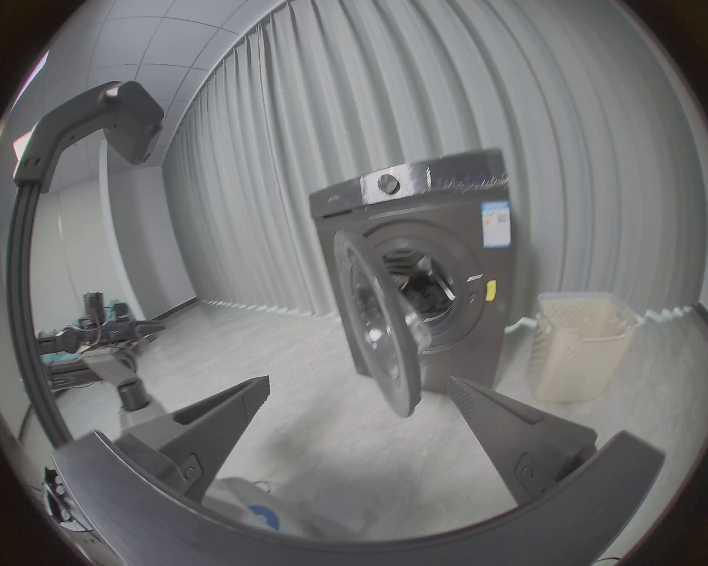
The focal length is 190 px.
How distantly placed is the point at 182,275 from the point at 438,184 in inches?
169.69

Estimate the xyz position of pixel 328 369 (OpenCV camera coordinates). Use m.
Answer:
(-0.145, 0.470, 0.978)

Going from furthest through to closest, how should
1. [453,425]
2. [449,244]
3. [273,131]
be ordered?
[273,131]
[453,425]
[449,244]

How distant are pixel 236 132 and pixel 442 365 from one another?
7.269ft

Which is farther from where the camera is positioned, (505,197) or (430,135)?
(430,135)

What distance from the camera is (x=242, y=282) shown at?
2.018 meters

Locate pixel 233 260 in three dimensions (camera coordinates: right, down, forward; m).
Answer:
(-1.379, -0.250, 1.948)

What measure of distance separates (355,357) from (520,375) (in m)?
0.742

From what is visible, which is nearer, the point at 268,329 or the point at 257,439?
the point at 257,439

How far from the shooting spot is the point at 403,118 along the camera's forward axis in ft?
2.537

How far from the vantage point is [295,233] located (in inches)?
52.57

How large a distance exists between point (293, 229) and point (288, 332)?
31.28 inches

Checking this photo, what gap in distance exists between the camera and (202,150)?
1566mm

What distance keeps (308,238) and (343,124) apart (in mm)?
794

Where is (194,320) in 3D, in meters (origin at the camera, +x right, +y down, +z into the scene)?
(-2.276, 0.536, 2.196)

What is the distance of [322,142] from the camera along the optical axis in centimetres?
100.8

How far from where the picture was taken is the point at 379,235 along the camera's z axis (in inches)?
21.86

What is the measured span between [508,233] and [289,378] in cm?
113.2

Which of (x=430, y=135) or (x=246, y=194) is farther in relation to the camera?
(x=246, y=194)

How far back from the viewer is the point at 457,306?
20.19 inches

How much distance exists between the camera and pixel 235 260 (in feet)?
6.301

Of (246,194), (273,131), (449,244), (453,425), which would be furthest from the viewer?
(246,194)

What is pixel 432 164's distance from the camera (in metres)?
0.403
